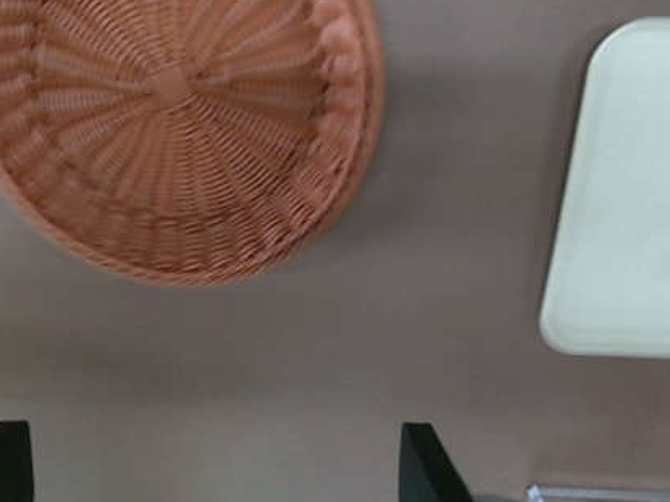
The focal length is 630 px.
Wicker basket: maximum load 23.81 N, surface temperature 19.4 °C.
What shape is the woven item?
The woven item is round.
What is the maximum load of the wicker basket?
The maximum load of the wicker basket is 23.81 N.
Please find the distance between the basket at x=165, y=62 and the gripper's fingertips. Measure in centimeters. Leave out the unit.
34.4
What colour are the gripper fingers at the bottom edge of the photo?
Black or very dark
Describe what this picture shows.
A round, orange-brown wicker basket and a pale tray-like item with rounded corners lie on a grey-brown surface, with dark gripper fingers and part of a clear or silvery object at the bottom edge.
